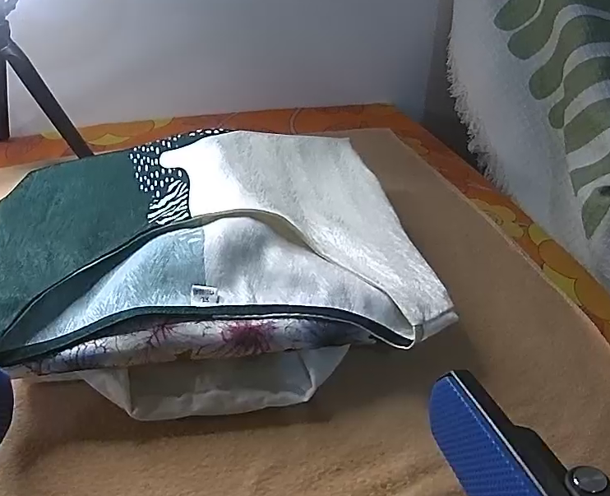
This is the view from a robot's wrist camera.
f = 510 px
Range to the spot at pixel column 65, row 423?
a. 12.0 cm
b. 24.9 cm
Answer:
b.
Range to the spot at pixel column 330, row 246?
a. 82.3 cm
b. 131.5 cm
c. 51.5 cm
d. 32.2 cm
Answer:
d.
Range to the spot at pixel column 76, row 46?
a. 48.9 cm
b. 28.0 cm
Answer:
a.
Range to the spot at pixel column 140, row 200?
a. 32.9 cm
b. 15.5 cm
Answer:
a.
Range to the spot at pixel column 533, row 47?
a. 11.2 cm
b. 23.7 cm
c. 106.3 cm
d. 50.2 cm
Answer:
d.
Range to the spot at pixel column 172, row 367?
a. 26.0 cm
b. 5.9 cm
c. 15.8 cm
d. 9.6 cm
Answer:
a.
